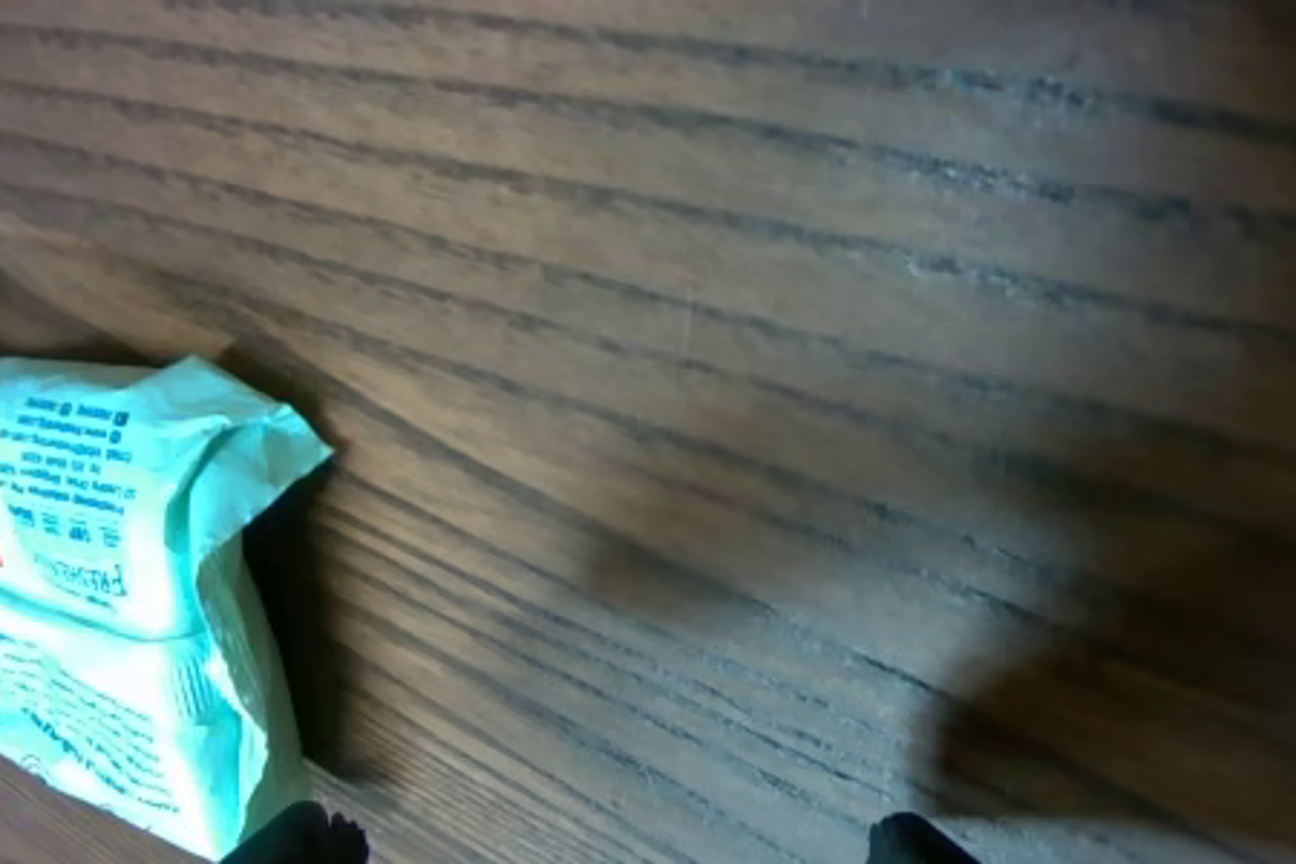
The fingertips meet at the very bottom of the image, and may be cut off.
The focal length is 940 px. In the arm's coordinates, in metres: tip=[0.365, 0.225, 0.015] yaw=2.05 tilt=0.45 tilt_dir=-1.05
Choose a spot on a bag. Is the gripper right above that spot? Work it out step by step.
Bag: pixel (64, 485)
Where the gripper would land: (705, 736)
Gap right in the image: about -0.075 m
Gap up in the image: about 0.027 m
Image right, in the arm's axes = (cos(yaw), sin(yaw)) = (cos(2.05), sin(2.05)) = (-0.461, 0.887)
Image up, in the arm's axes = (-sin(yaw), cos(yaw)) = (-0.887, -0.461)
Move = gap right * image right + gap up * image up = -0.075 * (-0.461, 0.887) + 0.027 * (-0.887, -0.461) = (0.011, -0.079) m
Target = tip + move = (0.365, 0.225) + (0.011, -0.079) = (0.376, 0.146) m
Length of the move = sqrt(0.011^2 + (-0.079)^2) = 0.080 m
Lined up (within 0.02 m)? 0.080 >= 0.02, so no
